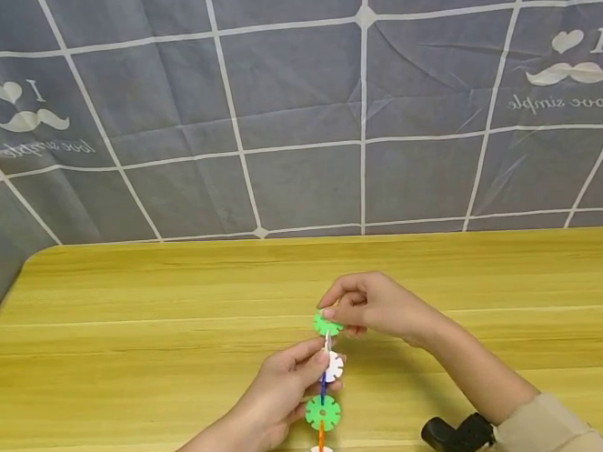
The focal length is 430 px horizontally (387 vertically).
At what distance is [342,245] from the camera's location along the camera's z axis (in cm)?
66.1

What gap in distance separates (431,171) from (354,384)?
0.319 metres

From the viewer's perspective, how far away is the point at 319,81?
488 millimetres

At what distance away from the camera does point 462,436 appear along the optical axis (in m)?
0.375

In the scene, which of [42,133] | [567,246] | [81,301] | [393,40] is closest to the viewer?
[393,40]

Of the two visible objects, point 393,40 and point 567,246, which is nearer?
point 393,40

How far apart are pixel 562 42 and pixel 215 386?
57.1 centimetres

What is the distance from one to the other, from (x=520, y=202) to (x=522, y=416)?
0.405 metres

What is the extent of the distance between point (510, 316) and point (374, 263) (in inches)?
7.28

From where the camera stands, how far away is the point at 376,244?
66.0 centimetres

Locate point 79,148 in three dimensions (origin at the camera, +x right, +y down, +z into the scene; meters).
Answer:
(-0.278, -0.108, 0.519)

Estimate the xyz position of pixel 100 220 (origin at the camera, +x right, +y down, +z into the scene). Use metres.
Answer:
(-0.295, -0.010, 0.614)

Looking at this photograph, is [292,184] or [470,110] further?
[292,184]

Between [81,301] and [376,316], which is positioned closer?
[376,316]

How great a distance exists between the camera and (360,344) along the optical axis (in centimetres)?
52.6

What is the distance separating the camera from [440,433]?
1.262ft

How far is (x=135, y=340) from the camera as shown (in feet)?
1.766

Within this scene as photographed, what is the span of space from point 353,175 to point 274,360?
0.975ft

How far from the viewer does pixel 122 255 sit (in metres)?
0.646

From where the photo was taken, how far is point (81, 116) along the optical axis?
0.484 meters

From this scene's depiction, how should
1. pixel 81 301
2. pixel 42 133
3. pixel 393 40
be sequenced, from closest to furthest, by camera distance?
pixel 393 40 → pixel 42 133 → pixel 81 301

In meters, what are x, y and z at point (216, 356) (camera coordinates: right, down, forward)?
(-0.104, 0.175, 0.525)

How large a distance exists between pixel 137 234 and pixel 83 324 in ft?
0.528
